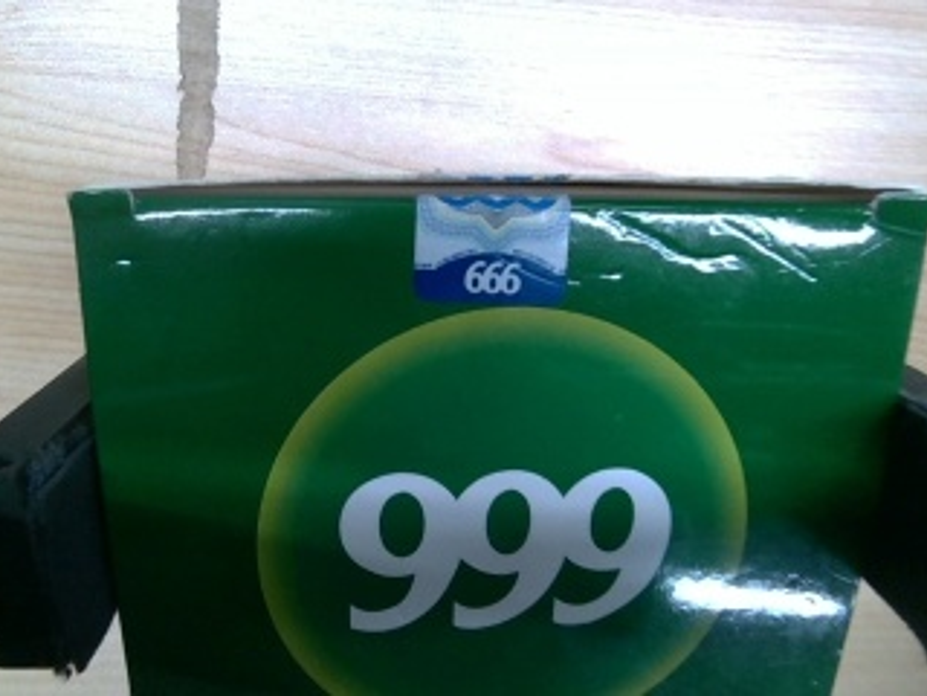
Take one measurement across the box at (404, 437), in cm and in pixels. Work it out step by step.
Physical size ≈ 8.9 cm
Endpoints: (99, 437), (882, 437)
Apparent size = 882 − 99 = 783 px
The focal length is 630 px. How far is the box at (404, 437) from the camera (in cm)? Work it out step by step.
Distance from the camera = focal length × physical size / apparent size = 630 × 8.9 / 783 = 7.2 cm
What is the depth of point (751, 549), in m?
0.07
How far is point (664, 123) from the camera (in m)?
0.16
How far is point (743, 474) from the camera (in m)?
0.07
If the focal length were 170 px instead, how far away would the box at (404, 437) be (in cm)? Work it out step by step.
Distance from the camera = focal length × physical size / apparent size = 170 × 8.9 / 783 = 1.9 cm
